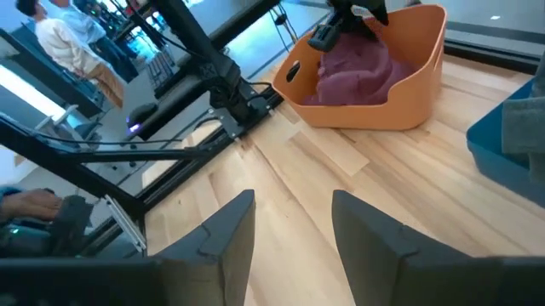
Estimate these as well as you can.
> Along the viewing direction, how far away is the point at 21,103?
approx. 345.3 centimetres
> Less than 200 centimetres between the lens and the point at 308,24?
nope
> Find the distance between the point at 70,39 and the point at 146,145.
approx. 298.1 centimetres
